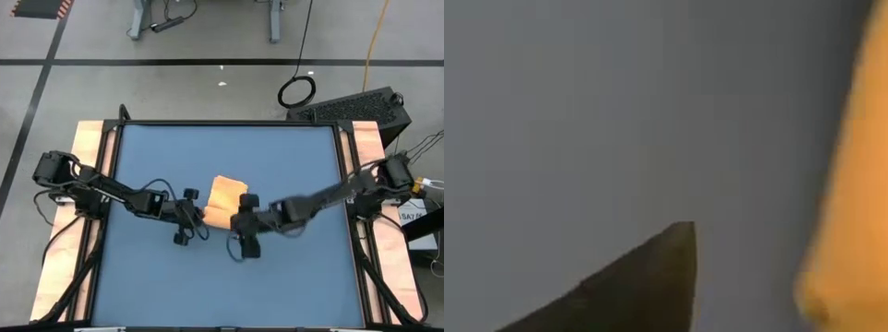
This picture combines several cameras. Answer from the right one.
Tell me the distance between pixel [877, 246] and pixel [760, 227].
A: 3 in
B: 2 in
B
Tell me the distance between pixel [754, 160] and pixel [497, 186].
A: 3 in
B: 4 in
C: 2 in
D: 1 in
B
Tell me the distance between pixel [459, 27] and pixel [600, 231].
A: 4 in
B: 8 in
A
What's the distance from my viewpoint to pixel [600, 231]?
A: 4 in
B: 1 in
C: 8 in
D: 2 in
C
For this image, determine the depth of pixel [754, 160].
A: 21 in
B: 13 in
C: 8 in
C
